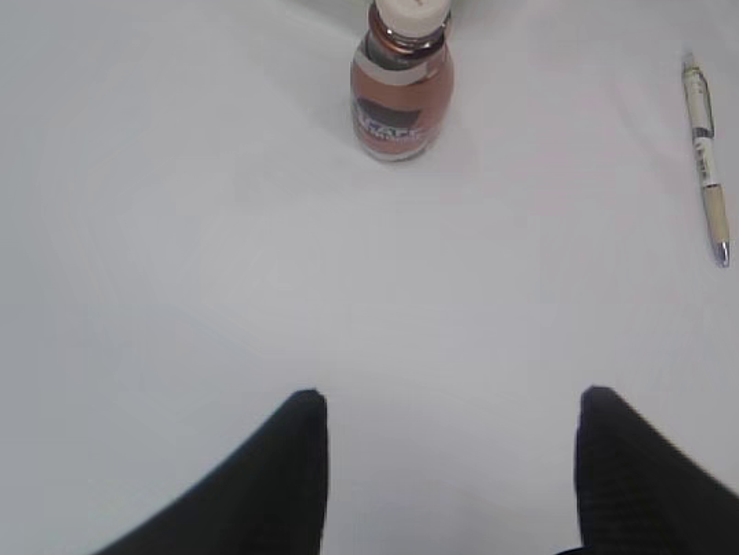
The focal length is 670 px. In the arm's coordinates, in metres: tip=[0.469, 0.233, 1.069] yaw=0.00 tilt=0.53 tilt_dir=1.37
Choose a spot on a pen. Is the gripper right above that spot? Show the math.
Pen: pixel (697, 95)
Where the gripper would land: (387, 385)
Error right in the image ≈ 0.209 m
Error up in the image ≈ 0.198 m
Image right, in the arm's axes = (cos(yaw), sin(yaw)) = (cos(0.00), sin(0.00)) = (1.000, 0.000)
Image up, in the arm's axes = (-sin(yaw), cos(yaw)) = (0.000, 1.000)
Move = error right × image right + error up × image up = 0.209 × (1.000, 0.000) + 0.198 × (0.000, 1.000) = (0.209, 0.198) m
Goal = tip + move = (0.469, 0.233) + (0.209, 0.198) = (0.678, 0.431) m
Distance to move = √(0.209² + 0.198²) = 0.288 m
Lined up (within 0.02 m)? 0.288 ≥ 0.02, so no
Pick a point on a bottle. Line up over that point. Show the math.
Bottle: pixel (401, 68)
Where the gripper would land: (387, 385)
Error right in the image ≈ -0.001 m
Error up in the image ≈ 0.153 m
Image right, in the arm's axes = (cos(yaw), sin(yaw)) = (cos(0.00), sin(0.00)) = (1.000, 0.000)
Image up, in the arm's axes = (-sin(yaw), cos(yaw)) = (0.000, 1.000)
Move = error right × image right + error up × image up = -0.001 × (1.000, 0.000) + 0.153 × (0.000, 1.000) = (-0.001, 0.153) m
Goal = tip + move = (0.469, 0.233) + (-0.001, 0.153) = (0.468, 0.386) m
Distance to move = √((-0.001)² + 0.153²) = 0.153 m
Lined up already (within 0.02 m)? 0.153 ≥ 0.02, so no
